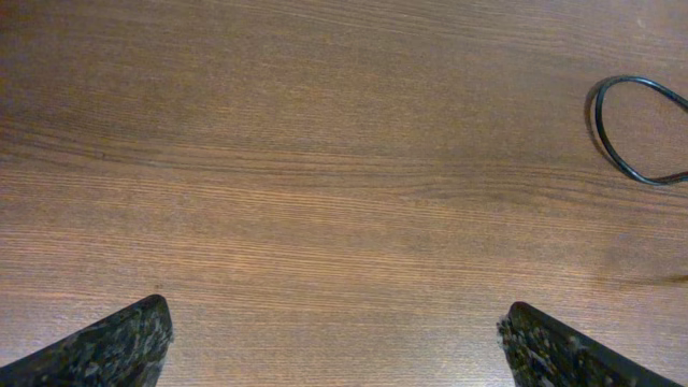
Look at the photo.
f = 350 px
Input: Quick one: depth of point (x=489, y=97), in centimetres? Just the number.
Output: 34.9
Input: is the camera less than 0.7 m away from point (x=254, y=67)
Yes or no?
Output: Yes
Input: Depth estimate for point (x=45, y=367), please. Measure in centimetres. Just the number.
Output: 5.7
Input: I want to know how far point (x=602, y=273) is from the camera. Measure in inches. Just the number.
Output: 12.5
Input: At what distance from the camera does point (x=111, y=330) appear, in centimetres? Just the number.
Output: 7.0
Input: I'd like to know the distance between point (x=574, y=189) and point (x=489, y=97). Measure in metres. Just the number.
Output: 0.122
